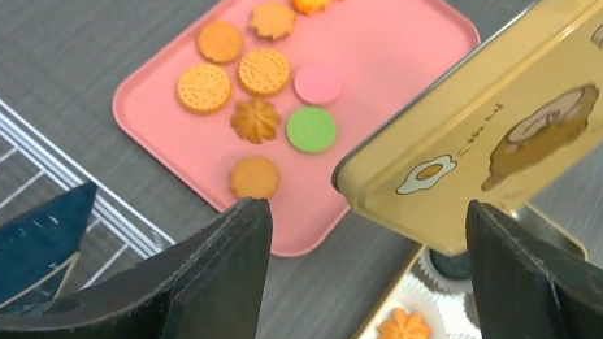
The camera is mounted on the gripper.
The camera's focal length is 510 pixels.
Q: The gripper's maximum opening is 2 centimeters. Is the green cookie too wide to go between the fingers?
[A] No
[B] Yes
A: B
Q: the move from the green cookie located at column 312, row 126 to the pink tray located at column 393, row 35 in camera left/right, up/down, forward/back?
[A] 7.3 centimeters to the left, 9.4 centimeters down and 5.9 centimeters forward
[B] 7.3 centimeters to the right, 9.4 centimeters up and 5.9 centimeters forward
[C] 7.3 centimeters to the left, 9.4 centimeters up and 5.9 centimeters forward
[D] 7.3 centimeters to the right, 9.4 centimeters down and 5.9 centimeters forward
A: B
